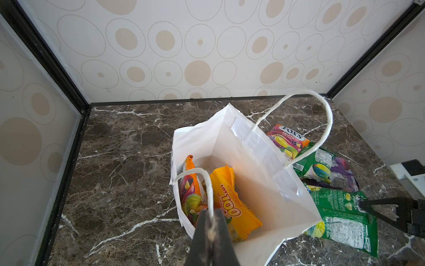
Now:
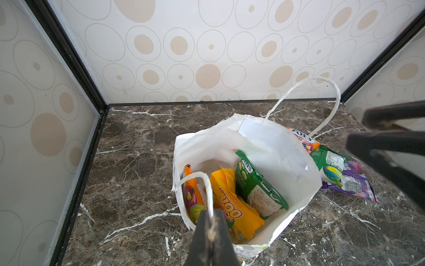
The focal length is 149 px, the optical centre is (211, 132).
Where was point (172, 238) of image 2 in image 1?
[163, 245]
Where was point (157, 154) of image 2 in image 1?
[146, 157]
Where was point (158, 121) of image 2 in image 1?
[146, 121]
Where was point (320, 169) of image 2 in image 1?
[310, 167]
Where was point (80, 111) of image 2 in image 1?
[58, 112]
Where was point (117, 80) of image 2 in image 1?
[99, 77]
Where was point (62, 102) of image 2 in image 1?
[35, 104]
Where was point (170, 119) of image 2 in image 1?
[158, 119]
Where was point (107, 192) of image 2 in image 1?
[92, 200]
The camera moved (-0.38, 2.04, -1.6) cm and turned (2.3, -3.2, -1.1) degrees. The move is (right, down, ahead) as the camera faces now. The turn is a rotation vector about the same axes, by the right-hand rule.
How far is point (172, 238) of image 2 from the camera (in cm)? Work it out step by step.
Same point in image 1: (163, 245)
Lens distortion: small, but non-square pixels can throw off triangulation
Depth by eye ≈ 37.3 cm
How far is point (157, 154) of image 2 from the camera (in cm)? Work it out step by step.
Same point in image 1: (146, 157)
Lens distortion: small
Corrected for the turn = (146, 157) rotated by (-2.3, 3.2, 1.1) degrees = (155, 161)
Shift in y = 161 - 154 = 7 px, too small to triangulate
Depth by eye ≈ 49.8 cm
